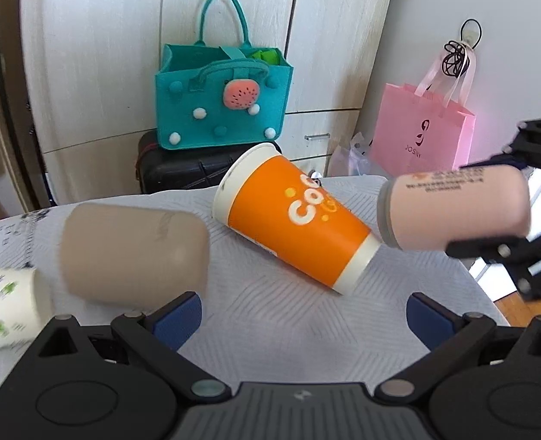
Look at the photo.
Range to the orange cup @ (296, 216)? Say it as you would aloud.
ten inches
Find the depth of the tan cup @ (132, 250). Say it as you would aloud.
eight inches
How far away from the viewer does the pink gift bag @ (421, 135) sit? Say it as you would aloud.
thirty-one inches
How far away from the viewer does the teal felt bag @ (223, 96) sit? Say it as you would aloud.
twenty-four inches
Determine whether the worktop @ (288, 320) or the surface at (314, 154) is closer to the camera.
the worktop @ (288, 320)
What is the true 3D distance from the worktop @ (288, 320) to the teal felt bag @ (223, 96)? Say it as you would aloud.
twenty inches
